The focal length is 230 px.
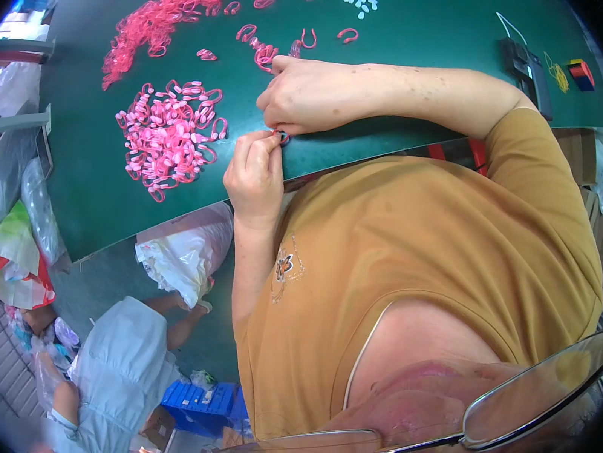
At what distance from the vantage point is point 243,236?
330 millimetres

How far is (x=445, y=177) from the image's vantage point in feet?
0.693

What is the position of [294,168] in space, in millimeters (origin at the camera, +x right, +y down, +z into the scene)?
(-10, -85, 332)

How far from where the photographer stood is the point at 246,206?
28.8cm

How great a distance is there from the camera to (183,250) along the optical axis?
0.790 m

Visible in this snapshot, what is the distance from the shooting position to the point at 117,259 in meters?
1.482

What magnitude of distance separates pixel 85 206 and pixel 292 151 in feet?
1.733

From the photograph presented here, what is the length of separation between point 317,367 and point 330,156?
0.873ft

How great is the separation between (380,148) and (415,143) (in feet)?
0.188

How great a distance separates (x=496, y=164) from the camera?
6.85 inches

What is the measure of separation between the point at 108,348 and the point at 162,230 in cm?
54.8

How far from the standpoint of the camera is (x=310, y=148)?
319 millimetres

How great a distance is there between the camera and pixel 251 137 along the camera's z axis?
0.253m

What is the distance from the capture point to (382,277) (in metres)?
0.184

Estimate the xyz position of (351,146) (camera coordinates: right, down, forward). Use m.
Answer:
(0.071, -0.114, 0.312)

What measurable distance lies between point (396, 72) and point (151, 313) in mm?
1078

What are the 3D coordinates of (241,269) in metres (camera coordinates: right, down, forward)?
(-0.095, 0.069, 0.356)
